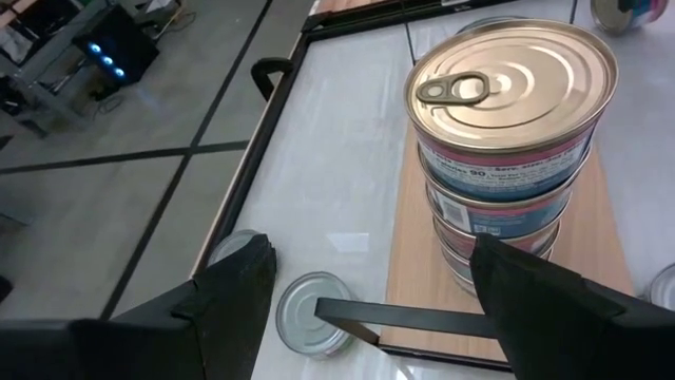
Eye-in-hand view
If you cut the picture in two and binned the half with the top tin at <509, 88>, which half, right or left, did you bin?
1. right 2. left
1
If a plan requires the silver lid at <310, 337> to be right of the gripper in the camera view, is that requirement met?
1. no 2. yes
1
